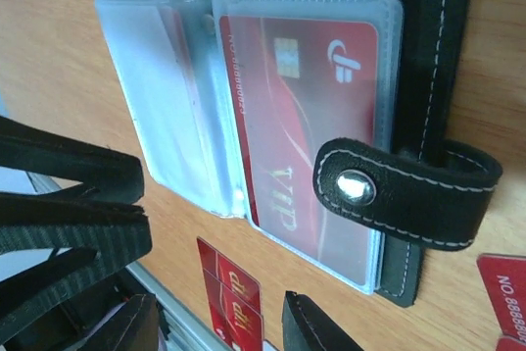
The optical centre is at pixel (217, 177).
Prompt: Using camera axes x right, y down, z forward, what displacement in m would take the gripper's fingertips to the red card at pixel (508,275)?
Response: (0.075, -0.008, 0.003)

